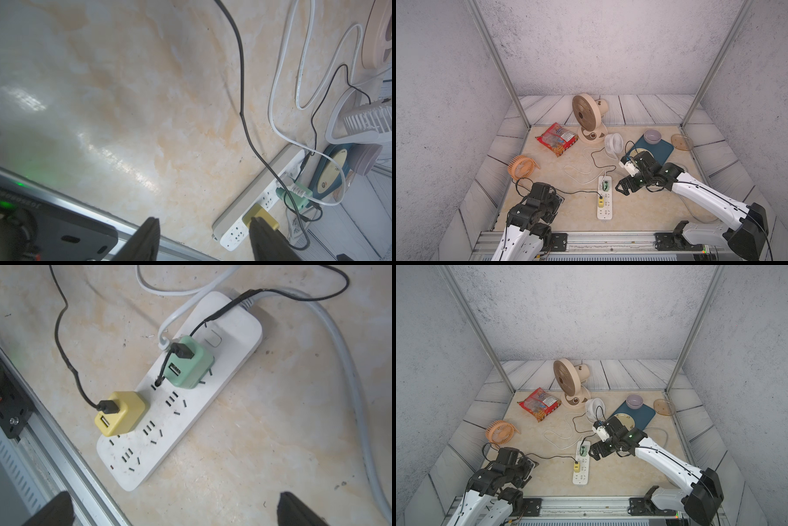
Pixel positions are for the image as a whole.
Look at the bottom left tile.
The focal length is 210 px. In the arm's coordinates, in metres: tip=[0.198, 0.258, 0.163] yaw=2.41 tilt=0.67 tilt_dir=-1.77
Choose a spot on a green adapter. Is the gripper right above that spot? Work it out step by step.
Green adapter: pixel (191, 364)
Going straight down, the gripper lands at: (227, 435)
Error right in the picture ≈ -0.019 m
Error up in the picture ≈ 0.064 m
Picture right, in the arm's axes = (cos(yaw), sin(yaw)) = (cos(2.41), sin(2.41)) = (-0.744, 0.668)
Picture up, in the arm's axes = (-sin(yaw), cos(yaw)) = (-0.668, -0.744)
Move = error right × picture right + error up × picture up = -0.019 × (-0.744, 0.668) + 0.064 × (-0.668, -0.744) = (-0.029, -0.060) m
New position = tip + move = (0.198, 0.258) + (-0.029, -0.060) = (0.169, 0.198) m
Length of the move = √((-0.029)² + (-0.060)²) = 0.067 m
Lined up (within 0.02 m)? 0.067 ≥ 0.02, so no
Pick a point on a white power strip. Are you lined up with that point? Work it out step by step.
White power strip: pixel (192, 400)
Going straight down, the gripper lands at: (227, 435)
Error right in the picture ≈ -0.030 m
Error up in the picture ≈ 0.035 m
Picture right, in the arm's axes = (cos(yaw), sin(yaw)) = (cos(2.41), sin(2.41)) = (-0.744, 0.668)
Picture up, in the arm's axes = (-sin(yaw), cos(yaw)) = (-0.668, -0.744)
Move = error right × picture right + error up × picture up = -0.030 × (-0.744, 0.668) + 0.035 × (-0.668, -0.744) = (-0.001, -0.046) m
New position = tip + move = (0.198, 0.258) + (-0.001, -0.046) = (0.197, 0.212) m
Length of the move = √((-0.001)² + (-0.046)²) = 0.046 m
Lined up (within 0.02 m)? 0.046 ≥ 0.02, so no
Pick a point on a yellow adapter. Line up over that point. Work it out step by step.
Yellow adapter: pixel (122, 413)
Going straight down, the gripper lands at: (227, 435)
Error right in the picture ≈ -0.085 m
Error up in the picture ≈ 0.023 m
Picture right, in the arm's axes = (cos(yaw), sin(yaw)) = (cos(2.41), sin(2.41)) = (-0.744, 0.668)
Picture up, in the arm's axes = (-sin(yaw), cos(yaw)) = (-0.668, -0.744)
Move = error right × picture right + error up × picture up = -0.085 × (-0.744, 0.668) + 0.023 × (-0.668, -0.744) = (0.048, -0.074) m
New position = tip + move = (0.198, 0.258) + (0.048, -0.074) = (0.246, 0.184) m
Length of the move = √(0.048² + (-0.074)²) = 0.088 m
Already lined up (within 0.02 m)? 0.088 ≥ 0.02, so no
